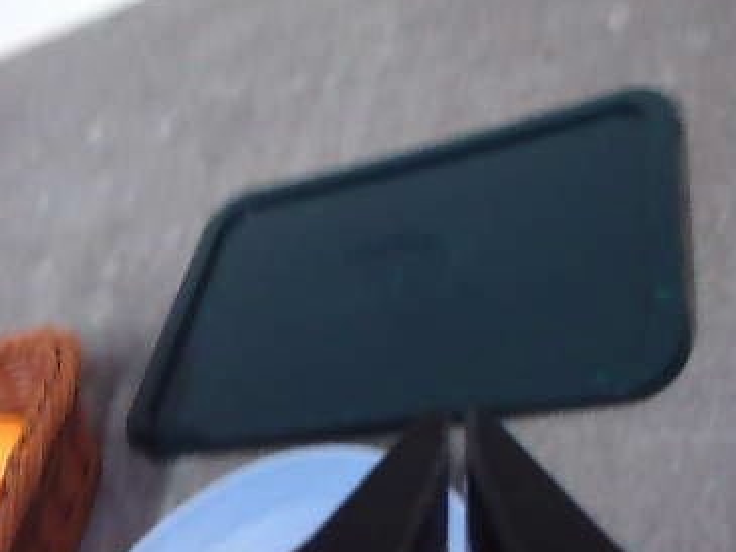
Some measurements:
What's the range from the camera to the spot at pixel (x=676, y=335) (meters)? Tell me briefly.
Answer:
Its depth is about 0.320 m.
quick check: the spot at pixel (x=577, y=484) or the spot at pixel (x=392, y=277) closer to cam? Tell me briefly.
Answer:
Should be the spot at pixel (x=577, y=484).
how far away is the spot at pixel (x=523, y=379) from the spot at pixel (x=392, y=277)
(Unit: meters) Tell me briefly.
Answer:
0.095 m or so.
